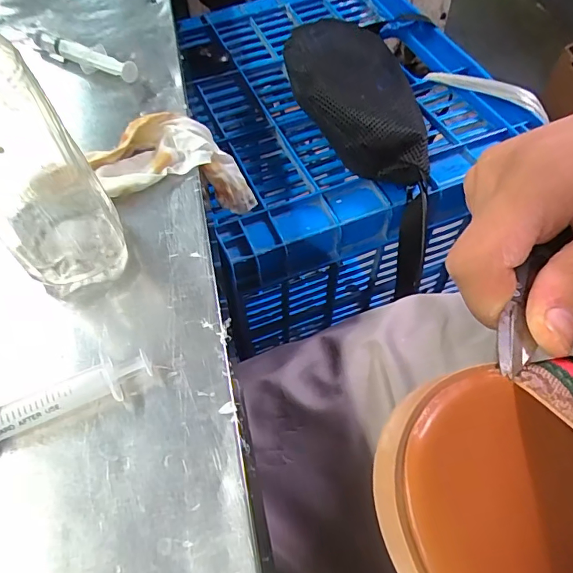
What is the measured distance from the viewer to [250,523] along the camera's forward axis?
0.210m

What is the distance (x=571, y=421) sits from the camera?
0.126 m

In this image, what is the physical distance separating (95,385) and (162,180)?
161 millimetres

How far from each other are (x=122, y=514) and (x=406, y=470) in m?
0.164

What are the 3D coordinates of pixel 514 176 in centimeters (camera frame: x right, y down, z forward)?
(8.1, -3.9, 16.1)

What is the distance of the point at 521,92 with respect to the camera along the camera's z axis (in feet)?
1.709

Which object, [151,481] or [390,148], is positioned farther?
[390,148]

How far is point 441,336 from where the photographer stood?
356 mm

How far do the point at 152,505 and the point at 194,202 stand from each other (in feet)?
0.633

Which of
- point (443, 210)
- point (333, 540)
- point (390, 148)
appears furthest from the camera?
point (443, 210)

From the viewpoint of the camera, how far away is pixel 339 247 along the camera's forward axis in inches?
19.00

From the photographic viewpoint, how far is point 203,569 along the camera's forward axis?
0.203 meters

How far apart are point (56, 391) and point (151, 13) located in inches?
16.20

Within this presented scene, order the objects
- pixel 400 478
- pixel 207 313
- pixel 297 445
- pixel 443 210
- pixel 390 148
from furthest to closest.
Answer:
pixel 443 210
pixel 390 148
pixel 297 445
pixel 207 313
pixel 400 478

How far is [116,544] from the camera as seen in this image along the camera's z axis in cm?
20.9

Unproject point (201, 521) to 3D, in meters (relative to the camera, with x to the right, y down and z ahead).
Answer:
(-0.040, 0.110, 0.213)

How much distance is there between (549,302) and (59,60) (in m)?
0.469

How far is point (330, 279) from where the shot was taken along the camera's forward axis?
0.533 metres

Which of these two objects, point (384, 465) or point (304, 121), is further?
point (304, 121)

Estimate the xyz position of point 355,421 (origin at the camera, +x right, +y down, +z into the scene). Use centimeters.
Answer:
(5.3, 10.3, 34.8)

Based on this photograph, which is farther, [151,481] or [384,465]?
[151,481]

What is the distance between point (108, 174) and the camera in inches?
12.76

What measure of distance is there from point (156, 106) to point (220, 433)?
28.6 centimetres
